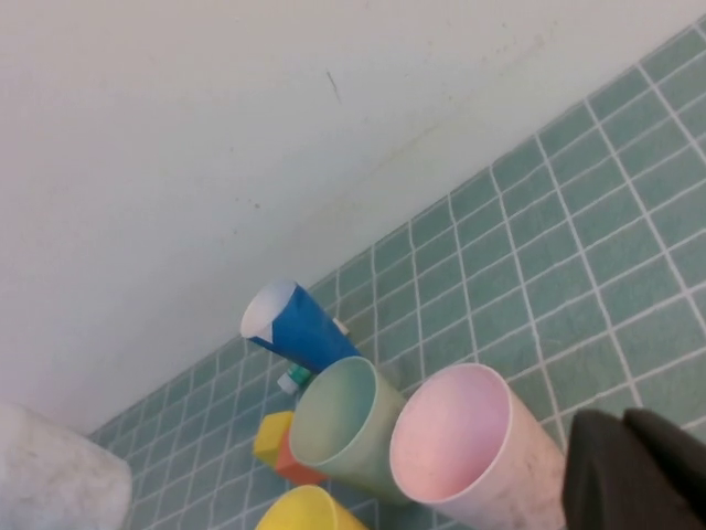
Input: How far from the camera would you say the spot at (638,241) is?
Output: 41.1 cm.
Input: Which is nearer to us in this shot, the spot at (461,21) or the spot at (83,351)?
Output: The spot at (461,21).
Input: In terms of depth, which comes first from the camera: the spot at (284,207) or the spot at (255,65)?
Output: The spot at (255,65).
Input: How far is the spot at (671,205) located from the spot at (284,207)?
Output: 31.9 cm.
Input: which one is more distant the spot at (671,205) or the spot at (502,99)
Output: The spot at (502,99).
